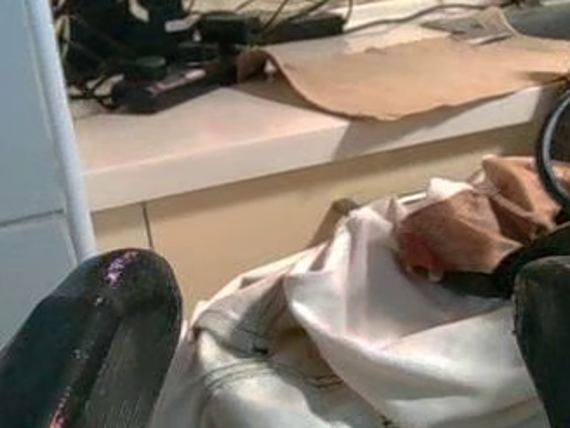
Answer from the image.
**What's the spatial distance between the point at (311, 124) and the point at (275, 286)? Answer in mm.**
~393 mm

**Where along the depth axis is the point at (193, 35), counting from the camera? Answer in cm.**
~94.4 cm

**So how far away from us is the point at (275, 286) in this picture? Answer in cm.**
~33.9 cm

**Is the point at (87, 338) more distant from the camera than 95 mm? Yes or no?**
no

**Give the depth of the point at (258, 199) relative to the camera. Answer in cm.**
~71.4 cm

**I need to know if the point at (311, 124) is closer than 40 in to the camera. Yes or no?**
yes

